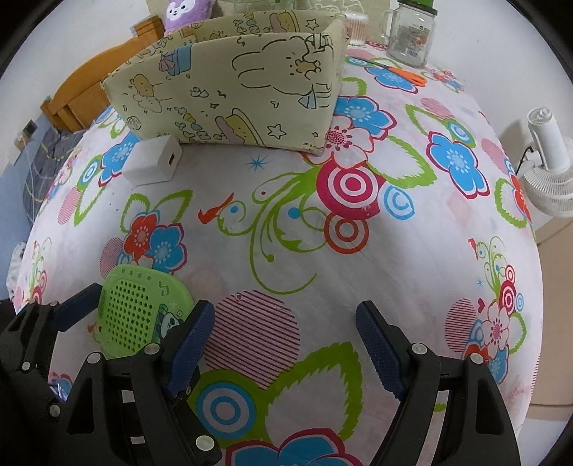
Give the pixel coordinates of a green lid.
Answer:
(421, 2)

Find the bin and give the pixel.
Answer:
[233,89]

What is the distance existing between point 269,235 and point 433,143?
0.19 metres

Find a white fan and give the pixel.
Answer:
(552, 161)

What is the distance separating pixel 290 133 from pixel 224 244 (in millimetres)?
90

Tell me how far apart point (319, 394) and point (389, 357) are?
55 millimetres

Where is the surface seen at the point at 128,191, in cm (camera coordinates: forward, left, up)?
(17.0, 15.1, 5.2)

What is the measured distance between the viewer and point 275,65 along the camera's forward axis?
94mm

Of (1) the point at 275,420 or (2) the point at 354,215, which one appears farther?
(2) the point at 354,215

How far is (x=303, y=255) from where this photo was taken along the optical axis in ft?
0.44

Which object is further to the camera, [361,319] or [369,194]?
[369,194]

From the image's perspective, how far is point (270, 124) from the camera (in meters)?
0.14

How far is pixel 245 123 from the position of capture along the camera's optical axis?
0.466 feet

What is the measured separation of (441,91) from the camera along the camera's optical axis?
0.705 feet

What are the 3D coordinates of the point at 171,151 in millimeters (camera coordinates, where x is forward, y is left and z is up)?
(162, 100, 82)

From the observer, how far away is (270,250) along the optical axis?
13.7 centimetres

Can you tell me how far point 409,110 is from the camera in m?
0.19

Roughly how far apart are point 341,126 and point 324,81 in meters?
0.08

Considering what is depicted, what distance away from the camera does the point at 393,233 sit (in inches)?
5.33
